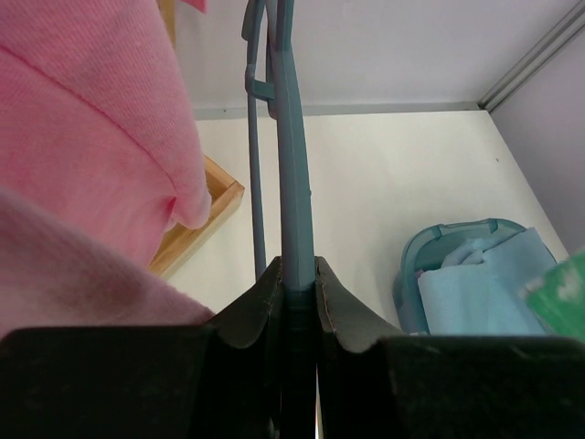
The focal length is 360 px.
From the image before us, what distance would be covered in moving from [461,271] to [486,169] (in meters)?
0.349

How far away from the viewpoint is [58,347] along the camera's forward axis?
1.32 inches

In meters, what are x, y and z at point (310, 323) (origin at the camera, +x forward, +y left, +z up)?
(0.105, -0.004, -0.030)

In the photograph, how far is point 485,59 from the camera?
2.124 feet

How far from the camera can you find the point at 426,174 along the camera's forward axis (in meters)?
0.614

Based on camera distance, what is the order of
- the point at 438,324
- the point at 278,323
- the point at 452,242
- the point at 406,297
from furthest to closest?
1. the point at 452,242
2. the point at 406,297
3. the point at 438,324
4. the point at 278,323

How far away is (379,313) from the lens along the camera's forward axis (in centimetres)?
47.9

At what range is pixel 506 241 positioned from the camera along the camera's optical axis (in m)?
0.484

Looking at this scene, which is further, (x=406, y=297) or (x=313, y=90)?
(x=313, y=90)

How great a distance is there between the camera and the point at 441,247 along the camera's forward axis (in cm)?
46.8

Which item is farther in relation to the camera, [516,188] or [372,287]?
[516,188]

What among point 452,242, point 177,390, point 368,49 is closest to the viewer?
point 177,390

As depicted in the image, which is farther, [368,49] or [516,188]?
[516,188]

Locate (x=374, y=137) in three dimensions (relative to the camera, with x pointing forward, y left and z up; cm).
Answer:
(61.9, -13.4, 14.3)

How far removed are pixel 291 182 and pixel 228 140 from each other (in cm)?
43.5

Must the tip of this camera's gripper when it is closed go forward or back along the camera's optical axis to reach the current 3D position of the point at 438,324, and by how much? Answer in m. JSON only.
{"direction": "forward", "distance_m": 0.227}

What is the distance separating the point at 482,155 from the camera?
67.6 centimetres

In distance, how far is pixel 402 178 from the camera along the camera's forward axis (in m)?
0.595

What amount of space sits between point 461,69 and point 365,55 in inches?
8.66

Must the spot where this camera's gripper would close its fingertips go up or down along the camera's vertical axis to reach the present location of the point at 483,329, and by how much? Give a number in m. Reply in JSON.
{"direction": "down", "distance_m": 0.108}

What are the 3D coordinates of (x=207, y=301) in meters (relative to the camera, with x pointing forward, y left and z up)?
(0.427, 0.108, -0.097)

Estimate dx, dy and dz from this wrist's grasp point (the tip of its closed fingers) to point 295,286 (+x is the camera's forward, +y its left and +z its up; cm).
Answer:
(-3.9, 0.1, -0.1)

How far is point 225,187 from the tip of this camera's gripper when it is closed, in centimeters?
31.3

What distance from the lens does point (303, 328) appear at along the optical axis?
0.104 m

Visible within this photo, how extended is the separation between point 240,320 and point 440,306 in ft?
1.140

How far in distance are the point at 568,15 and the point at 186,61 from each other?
62.7 centimetres

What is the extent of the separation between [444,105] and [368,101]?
18.0 centimetres
